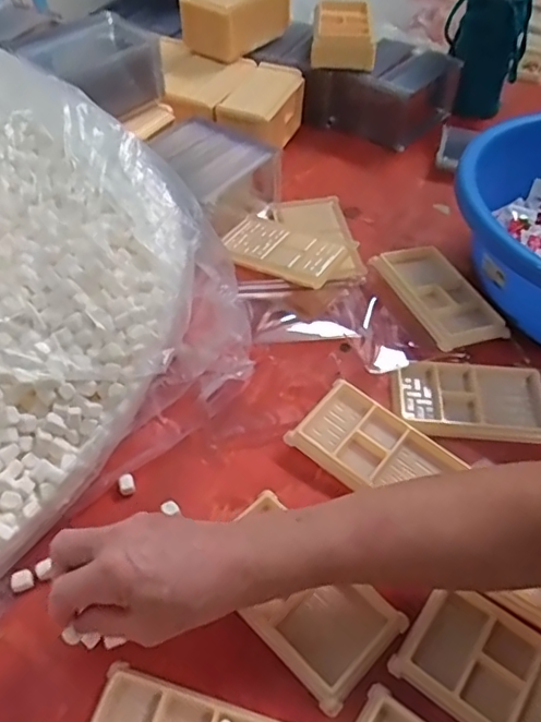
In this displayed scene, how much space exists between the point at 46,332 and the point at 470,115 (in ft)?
2.290

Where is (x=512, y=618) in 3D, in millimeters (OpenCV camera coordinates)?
(165, 176, 422)

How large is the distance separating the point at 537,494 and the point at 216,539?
185 millimetres

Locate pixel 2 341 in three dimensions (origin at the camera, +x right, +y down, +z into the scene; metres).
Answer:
(-0.204, -0.015, 0.464)

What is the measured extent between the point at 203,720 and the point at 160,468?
0.589 ft

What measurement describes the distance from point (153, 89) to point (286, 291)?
313 millimetres

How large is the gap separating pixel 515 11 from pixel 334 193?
32.8 cm

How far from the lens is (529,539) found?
0.345m

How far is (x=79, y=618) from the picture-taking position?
1.219ft

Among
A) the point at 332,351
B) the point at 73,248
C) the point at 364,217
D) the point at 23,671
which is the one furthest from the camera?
the point at 364,217

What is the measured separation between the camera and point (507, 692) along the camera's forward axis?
15.56 inches

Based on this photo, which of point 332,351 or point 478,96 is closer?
point 332,351

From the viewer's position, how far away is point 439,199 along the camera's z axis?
2.444ft

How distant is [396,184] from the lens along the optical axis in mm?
774

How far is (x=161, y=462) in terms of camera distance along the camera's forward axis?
1.625 feet

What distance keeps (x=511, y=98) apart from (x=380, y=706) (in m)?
0.927

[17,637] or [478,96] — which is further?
[478,96]

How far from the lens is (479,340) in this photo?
22.73 inches

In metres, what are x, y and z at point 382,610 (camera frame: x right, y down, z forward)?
(0.077, 0.172, 0.426)

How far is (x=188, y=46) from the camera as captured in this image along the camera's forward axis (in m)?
0.820

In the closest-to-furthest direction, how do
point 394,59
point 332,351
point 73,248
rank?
point 73,248, point 332,351, point 394,59

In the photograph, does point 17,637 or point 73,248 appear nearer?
point 17,637

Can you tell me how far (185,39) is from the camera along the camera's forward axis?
2.688 ft
